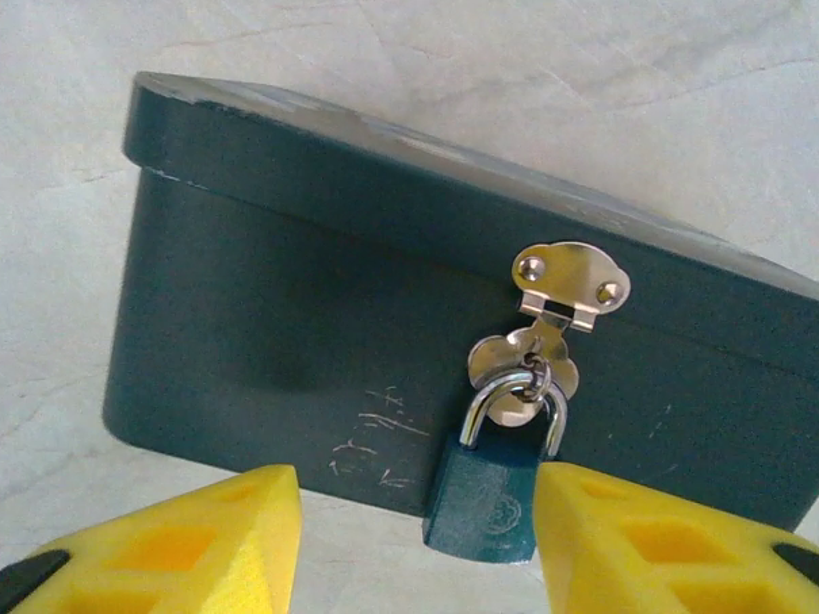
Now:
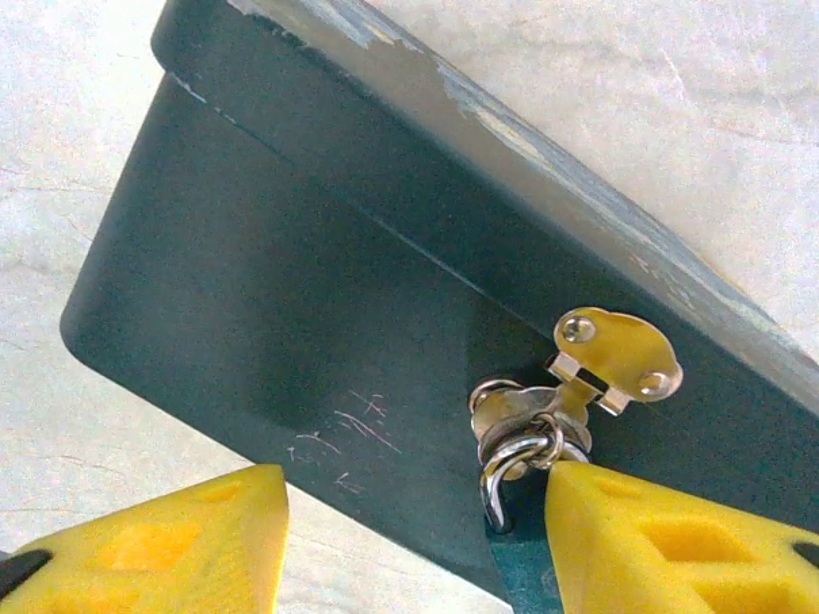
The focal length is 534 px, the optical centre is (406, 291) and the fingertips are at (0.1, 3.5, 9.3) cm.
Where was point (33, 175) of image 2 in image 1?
[59, 373]
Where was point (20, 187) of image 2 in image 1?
[52, 388]
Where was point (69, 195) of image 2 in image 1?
[96, 379]
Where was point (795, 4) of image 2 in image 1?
out of view
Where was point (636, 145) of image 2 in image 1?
[555, 145]
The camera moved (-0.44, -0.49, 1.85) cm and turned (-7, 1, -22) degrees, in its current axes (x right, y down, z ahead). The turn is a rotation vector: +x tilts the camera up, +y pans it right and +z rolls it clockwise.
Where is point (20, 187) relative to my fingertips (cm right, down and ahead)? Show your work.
Match in image 1: (52, 388)
Lens distortion: small
With the camera's turn undone = (52, 388) rotated by (7, -1, 22) degrees = (40, 182)
Parallax in x = 40 − 20 = 20 px
Pixels from centre = 40 − 406 = -366 px
Depth = (focal length × move right − pixels from centre × move ahead) / parallax = (534 × (-0.44) − (-366) × 1.85) / 20 = (-234.96 − (-677.1)) / 20 = 442.14 / 20 = 22.1 cm
Right of the camera ≈ -16.2 cm
Down from the camera ≈ -4.4 cm
From the fingertips = (right, down, depth) − fingertips = (-16.2, -4.4, 22.1) − (0.1, 3.5, 9.3) = (-16.3, -7.9, 12.8) cm
Is that point where the fingertips would close? no
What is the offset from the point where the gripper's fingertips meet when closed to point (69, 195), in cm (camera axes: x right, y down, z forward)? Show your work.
Match in image 1: (96, 379)
Lens distortion: small
With the camera's turn undone = (96, 379) rotated by (7, -1, 22) degrees = (85, 190)
Parallax in x = 85 − 69 = 16 px
Pixels from centre = 85 − 406 = -321 px
Depth = (focal length × move right − pixels from centre × move ahead) / parallax = (534 × (-0.44) − (-321) × 1.85) / 16 = (-234.96 − (-593.85)) / 16 = 358.89 / 16 = 22.4 cm
Right of the camera ≈ -14.3 cm
Down from the camera ≈ -4.1 cm
From the fingertips = (right, down, depth) − fingertips = (-14.3, -4.1, 22.4) − (0.1, 3.5, 9.3) = (-14.4, -7.6, 13.1) cm
Is that point where the fingertips would close? no
